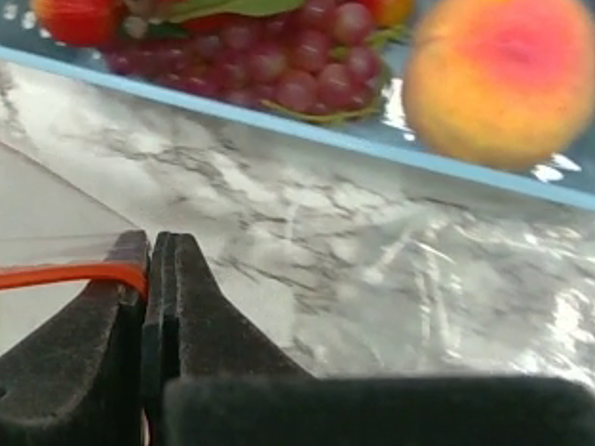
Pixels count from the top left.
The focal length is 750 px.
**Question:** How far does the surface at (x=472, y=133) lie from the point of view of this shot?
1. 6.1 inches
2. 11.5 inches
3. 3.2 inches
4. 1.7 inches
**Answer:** 2.

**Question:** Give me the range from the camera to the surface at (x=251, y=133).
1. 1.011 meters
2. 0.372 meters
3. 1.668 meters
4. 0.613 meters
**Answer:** 2.

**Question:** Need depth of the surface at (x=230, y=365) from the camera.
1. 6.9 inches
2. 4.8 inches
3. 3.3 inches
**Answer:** 3.

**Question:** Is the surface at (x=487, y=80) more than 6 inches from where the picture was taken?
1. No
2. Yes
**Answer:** 2.

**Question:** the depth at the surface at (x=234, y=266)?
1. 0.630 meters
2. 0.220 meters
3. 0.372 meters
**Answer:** 3.

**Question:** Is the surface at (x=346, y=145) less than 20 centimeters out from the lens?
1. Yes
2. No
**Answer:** 2.

